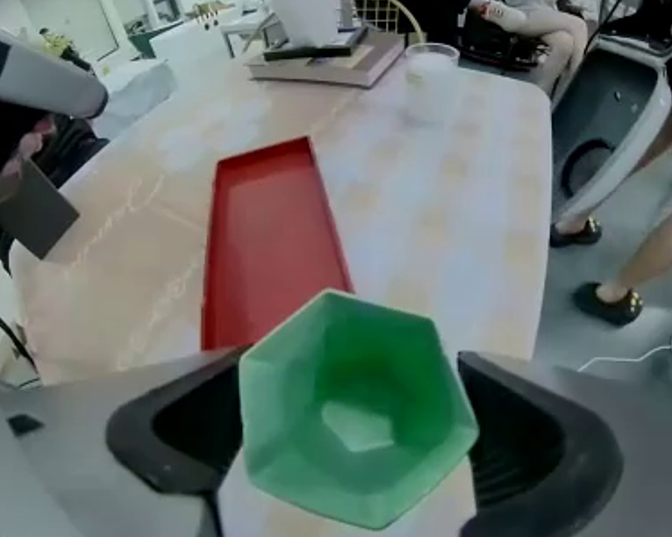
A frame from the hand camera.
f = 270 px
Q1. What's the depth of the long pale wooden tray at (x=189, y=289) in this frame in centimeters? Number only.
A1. no long pale wooden tray in view

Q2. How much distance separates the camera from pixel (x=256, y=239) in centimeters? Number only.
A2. 22

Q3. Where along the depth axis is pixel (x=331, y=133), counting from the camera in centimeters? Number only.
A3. 28

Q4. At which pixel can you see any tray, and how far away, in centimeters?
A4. (x=265, y=241), 21cm

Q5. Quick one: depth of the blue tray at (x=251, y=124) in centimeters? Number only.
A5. blue tray not found

